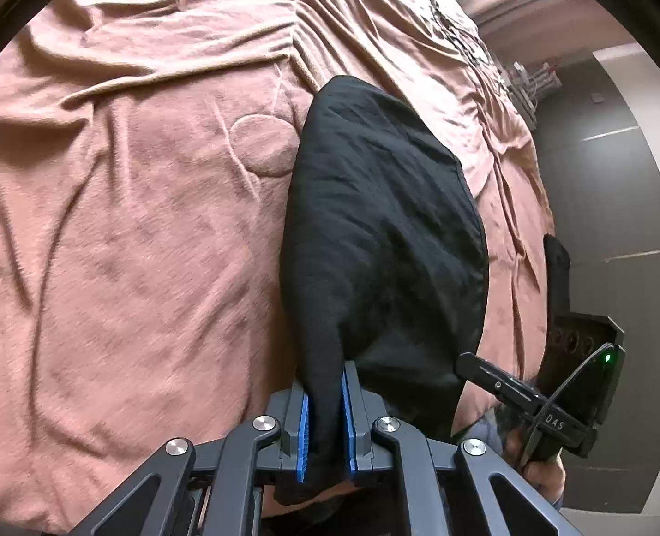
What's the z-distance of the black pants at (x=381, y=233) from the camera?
I'd say 137 millimeters.
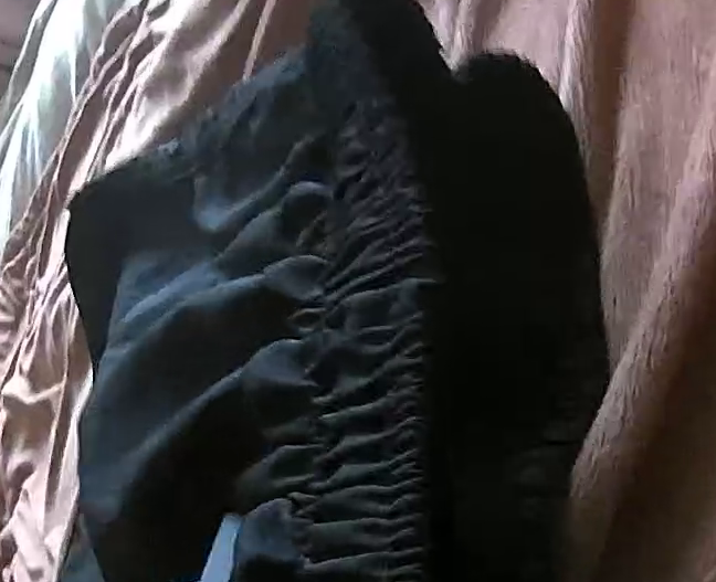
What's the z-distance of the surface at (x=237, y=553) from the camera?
I'd say 99 millimeters.
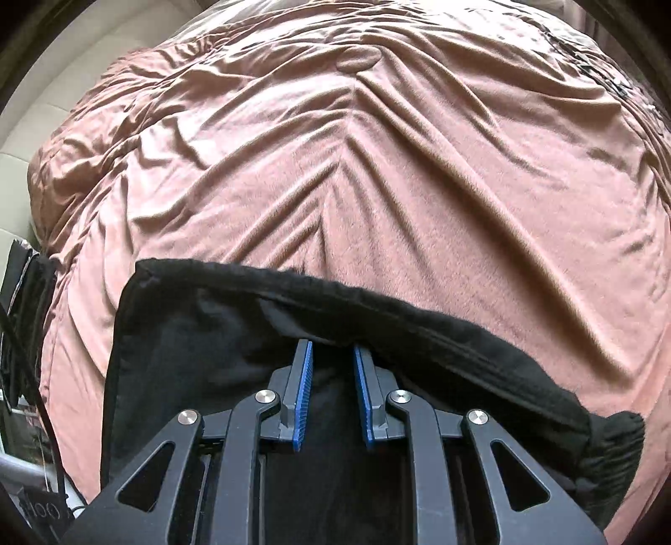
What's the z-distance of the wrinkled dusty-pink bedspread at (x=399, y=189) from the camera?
I'd say 152 millimeters.
